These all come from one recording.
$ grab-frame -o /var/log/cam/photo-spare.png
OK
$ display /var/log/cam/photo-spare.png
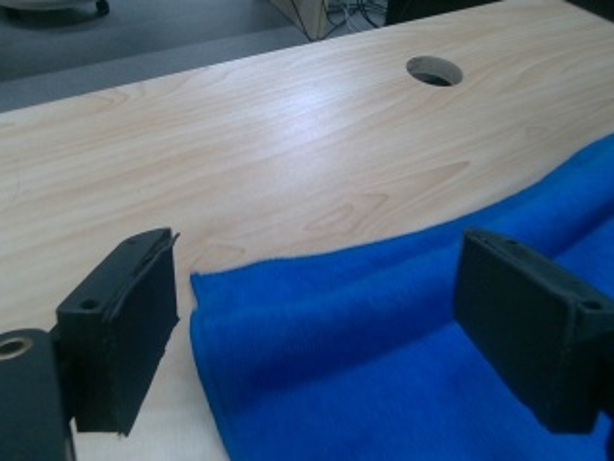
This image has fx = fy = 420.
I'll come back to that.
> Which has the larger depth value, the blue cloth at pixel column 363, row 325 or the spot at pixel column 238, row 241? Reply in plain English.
The spot at pixel column 238, row 241, by depth.
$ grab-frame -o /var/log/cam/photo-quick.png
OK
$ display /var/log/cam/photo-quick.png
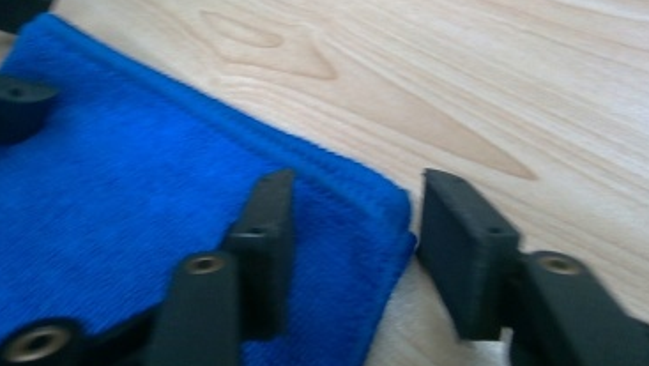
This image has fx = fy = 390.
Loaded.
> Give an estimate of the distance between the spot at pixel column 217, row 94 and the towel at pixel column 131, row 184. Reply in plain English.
roughly 4.7 cm
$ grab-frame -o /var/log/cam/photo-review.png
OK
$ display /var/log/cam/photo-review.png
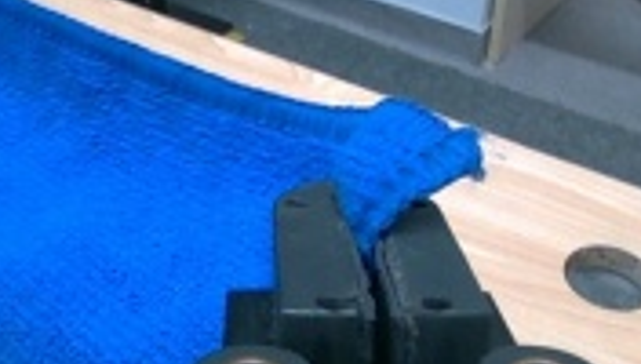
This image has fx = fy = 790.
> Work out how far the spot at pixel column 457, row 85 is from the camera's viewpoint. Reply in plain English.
Its depth is about 165.4 cm.
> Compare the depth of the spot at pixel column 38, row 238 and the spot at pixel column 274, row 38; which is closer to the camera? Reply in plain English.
Closer: the spot at pixel column 38, row 238
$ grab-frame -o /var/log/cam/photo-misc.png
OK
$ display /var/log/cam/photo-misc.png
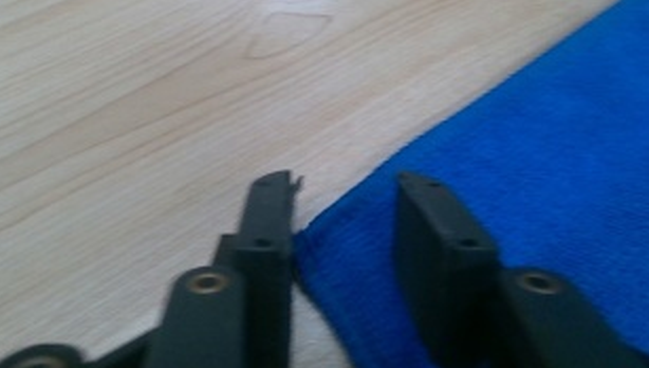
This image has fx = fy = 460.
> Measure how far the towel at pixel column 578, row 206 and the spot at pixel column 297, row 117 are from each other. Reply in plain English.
That's roughly 7.2 cm.
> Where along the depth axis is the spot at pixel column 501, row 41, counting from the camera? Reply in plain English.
15.0 cm from the camera.
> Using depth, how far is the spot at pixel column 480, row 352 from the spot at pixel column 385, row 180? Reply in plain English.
Estimated: 4.4 cm.
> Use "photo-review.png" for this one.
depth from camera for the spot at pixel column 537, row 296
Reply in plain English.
The camera is 43.1 cm from the spot at pixel column 537, row 296.
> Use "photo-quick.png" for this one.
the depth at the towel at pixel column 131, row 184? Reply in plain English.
I'd estimate 10.0 cm.
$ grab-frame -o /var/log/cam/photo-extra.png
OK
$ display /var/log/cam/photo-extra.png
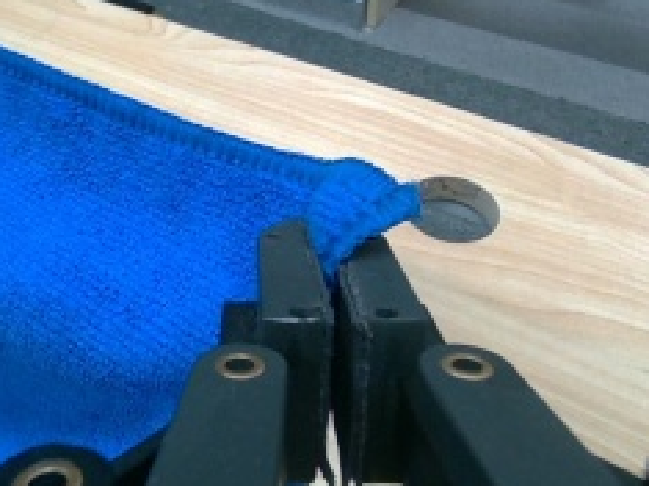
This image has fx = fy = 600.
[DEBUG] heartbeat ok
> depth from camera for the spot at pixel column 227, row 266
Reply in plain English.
I'd estimate 13.1 cm.
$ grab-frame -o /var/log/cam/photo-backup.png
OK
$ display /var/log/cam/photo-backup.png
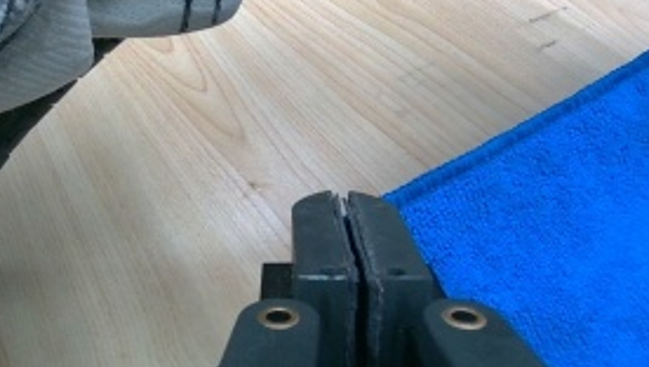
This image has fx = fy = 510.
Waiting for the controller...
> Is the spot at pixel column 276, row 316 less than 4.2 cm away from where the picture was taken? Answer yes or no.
no
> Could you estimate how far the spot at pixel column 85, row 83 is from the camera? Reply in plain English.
Roughly 25.7 cm.
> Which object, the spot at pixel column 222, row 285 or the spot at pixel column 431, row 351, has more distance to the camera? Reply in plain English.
The spot at pixel column 222, row 285.
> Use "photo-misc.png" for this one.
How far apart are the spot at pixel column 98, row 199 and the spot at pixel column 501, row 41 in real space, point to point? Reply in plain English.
That's roughly 13.0 cm.
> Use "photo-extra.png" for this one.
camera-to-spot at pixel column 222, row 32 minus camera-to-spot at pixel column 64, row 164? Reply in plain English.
About 137.3 cm further away.
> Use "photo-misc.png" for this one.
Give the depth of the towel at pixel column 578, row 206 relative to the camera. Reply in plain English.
I'd say 10.4 cm.
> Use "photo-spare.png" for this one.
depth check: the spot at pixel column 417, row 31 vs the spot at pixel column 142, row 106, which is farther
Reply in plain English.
The spot at pixel column 417, row 31 sits farther back.
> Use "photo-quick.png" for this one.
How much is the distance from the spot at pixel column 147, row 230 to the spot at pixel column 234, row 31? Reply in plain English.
It comes to 8.6 cm.
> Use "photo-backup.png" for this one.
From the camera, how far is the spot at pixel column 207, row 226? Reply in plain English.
Looks like 20.1 cm.
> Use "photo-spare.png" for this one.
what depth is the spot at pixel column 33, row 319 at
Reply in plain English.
Roughly 18.9 cm from the viewpoint.
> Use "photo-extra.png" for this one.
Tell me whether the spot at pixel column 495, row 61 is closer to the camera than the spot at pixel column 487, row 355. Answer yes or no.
no
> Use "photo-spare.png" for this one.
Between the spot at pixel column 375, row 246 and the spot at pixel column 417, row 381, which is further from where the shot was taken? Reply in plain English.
The spot at pixel column 375, row 246 is further away.
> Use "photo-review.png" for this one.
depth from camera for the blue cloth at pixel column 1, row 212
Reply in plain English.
16.6 cm from the camera.
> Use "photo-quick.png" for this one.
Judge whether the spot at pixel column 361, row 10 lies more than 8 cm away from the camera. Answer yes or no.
yes
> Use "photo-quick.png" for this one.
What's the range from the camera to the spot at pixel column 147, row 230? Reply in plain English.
Approximately 9.5 cm.
